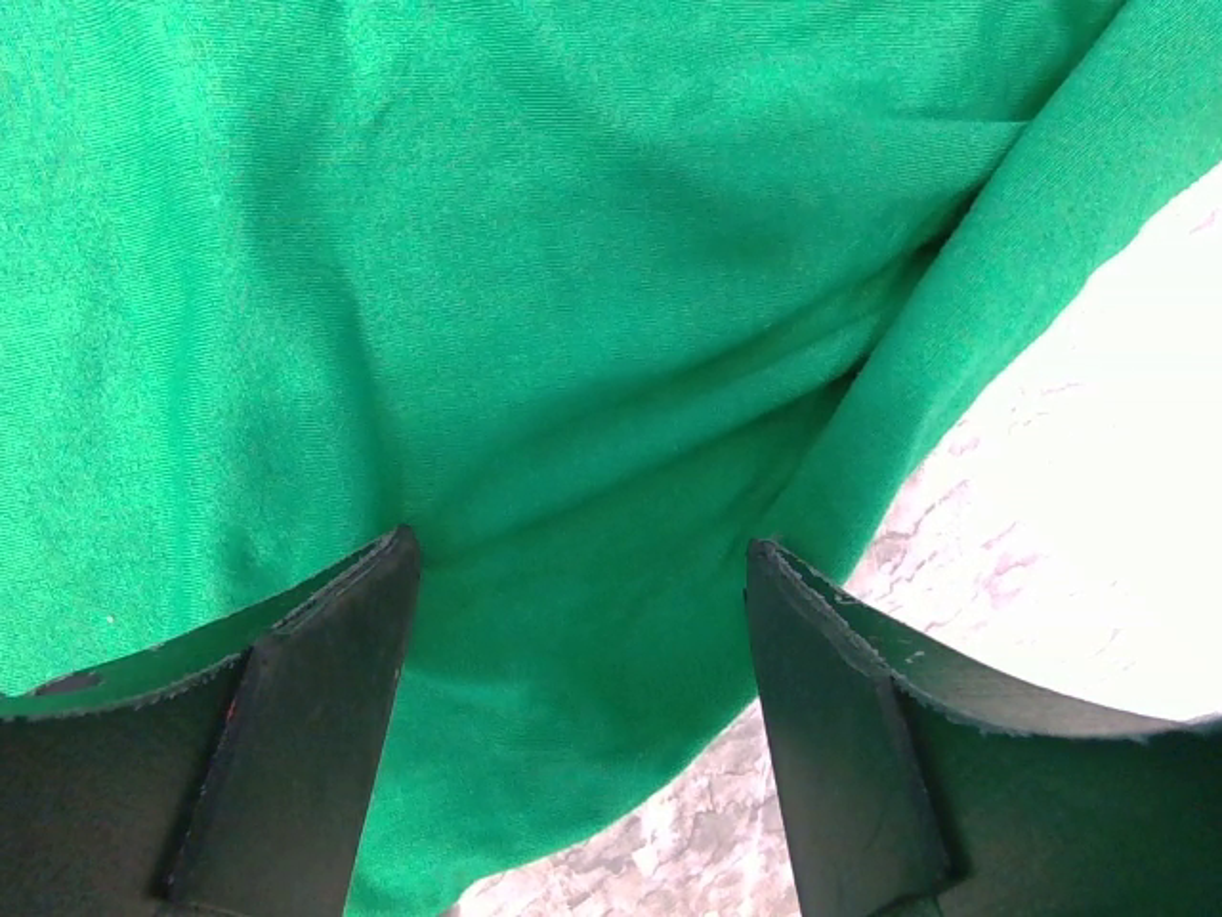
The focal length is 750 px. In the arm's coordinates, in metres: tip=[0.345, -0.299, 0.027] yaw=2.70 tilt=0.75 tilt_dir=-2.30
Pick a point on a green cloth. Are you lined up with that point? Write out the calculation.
Green cloth: at (600, 295)
Going straight down, the gripper lands at: (568, 539)
Gap right in the image ≈ 0.006 m
Gap up in the image ≈ 0.051 m
Image right, in the arm's axes = (cos(yaw), sin(yaw)) = (cos(2.70), sin(2.70)) = (-0.904, 0.427)
Image up, in the arm's axes = (-sin(yaw), cos(yaw)) = (-0.427, -0.904)
Move = gap right × image right + gap up × image up = 0.006 × (-0.904, 0.427) + 0.051 × (-0.427, -0.904) = (-0.027, -0.044) m
Target = tip + move = (0.345, -0.299) + (-0.027, -0.044) = (0.318, -0.343) m
Distance to move = √((-0.027)² + (-0.044)²) = 0.052 m
Lined up (within 0.02 m)? 0.052 ≥ 0.02, so no
